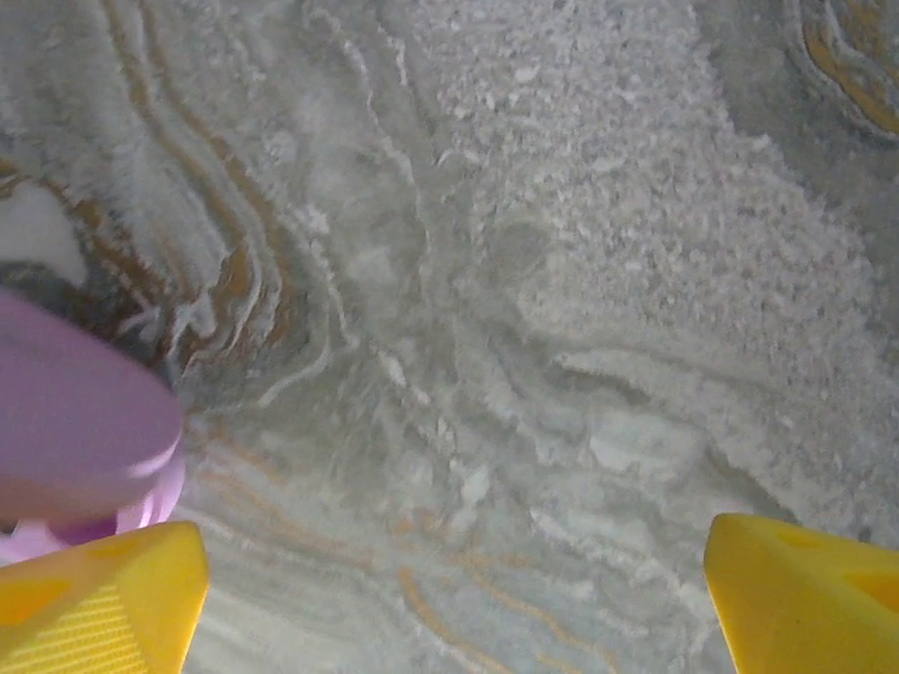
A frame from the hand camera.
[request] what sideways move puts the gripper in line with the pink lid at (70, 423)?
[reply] 5.5 cm left, more or less.
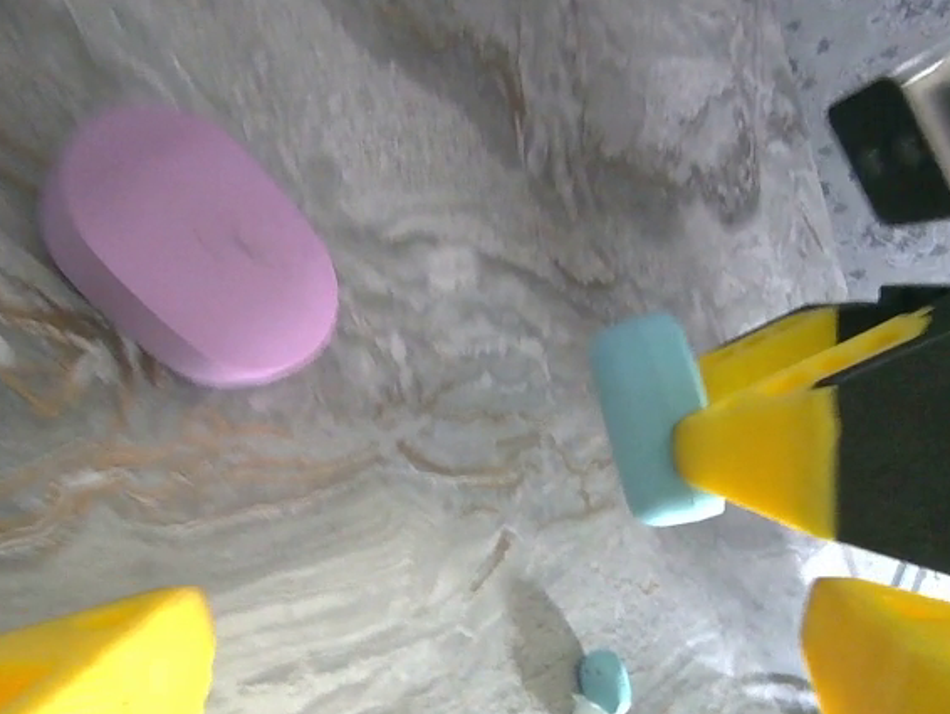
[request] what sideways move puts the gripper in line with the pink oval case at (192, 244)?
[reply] 5.9 cm left, more or less.
